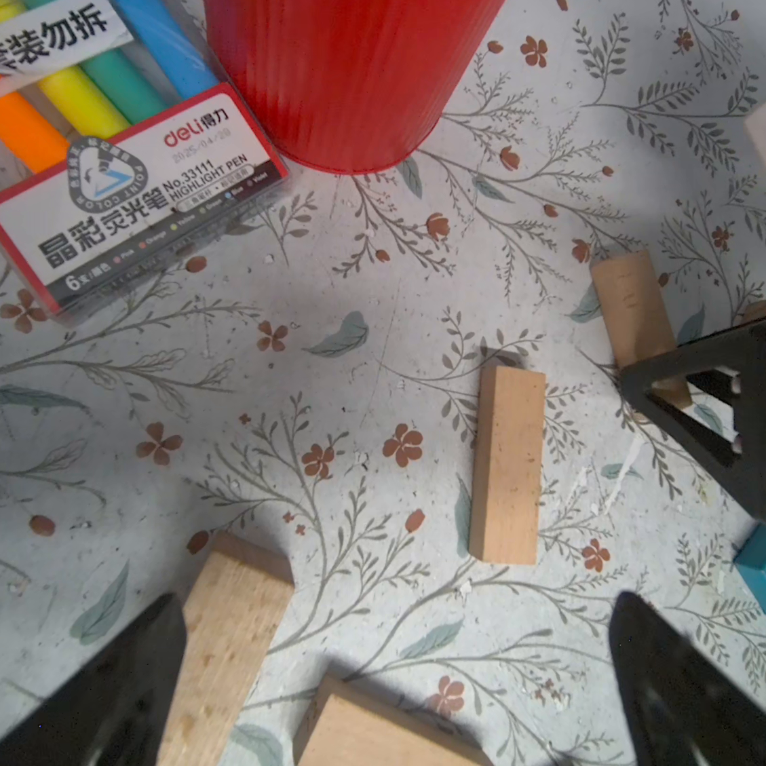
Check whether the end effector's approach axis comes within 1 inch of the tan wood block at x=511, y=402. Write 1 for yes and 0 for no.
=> 0
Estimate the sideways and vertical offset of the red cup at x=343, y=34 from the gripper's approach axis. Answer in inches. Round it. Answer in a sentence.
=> The alignment correction needed for the red cup at x=343, y=34 in the gripper's own frame is 1 inch left and 4 inches up.
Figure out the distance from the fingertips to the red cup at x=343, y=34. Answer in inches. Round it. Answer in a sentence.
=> Measured at the fingertips, my distance to the red cup at x=343, y=34 is 6 inches.
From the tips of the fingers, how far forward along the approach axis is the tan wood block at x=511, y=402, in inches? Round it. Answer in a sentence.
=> The gripper's remaining advance to be level with the tan wood block at x=511, y=402 is 4 inches.
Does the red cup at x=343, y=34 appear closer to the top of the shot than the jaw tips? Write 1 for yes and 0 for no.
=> 1.
